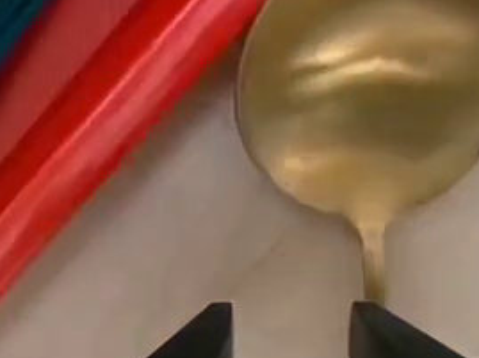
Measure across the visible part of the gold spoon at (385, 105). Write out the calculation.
Real size ≈ 4.8 cm
Edge pixels: (256, 20), (473, 163)
Size in the image = sqrt((473 - 256)^2 + (163 - 20)^2) = 260 px
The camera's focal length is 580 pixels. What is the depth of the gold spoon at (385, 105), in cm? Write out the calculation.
Depth = focal length * real size / size in the image = 580 * 4.8 / 260 = 10.7 cm
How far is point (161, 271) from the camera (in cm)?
12.6
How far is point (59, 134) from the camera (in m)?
0.111
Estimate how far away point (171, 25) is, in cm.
9.6
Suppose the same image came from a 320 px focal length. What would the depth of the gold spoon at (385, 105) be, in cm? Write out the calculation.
Depth = focal length * real size / size in the image = 320 * 4.8 / 260 = 5.9 cm
